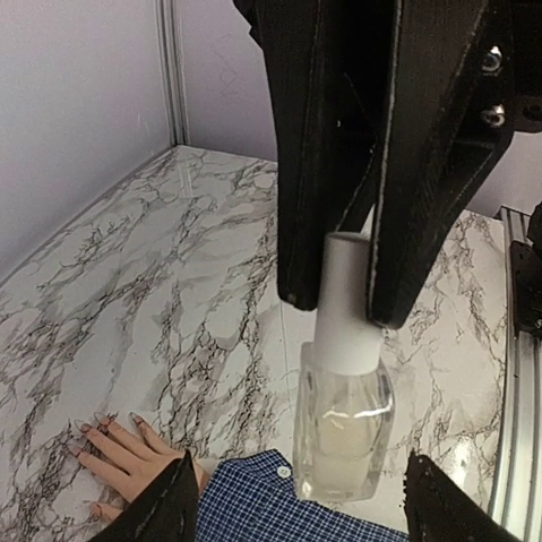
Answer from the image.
How far to the side of the end effector does the nail polish bottle at x=344, y=430 lie?

Right: 0.011 m.

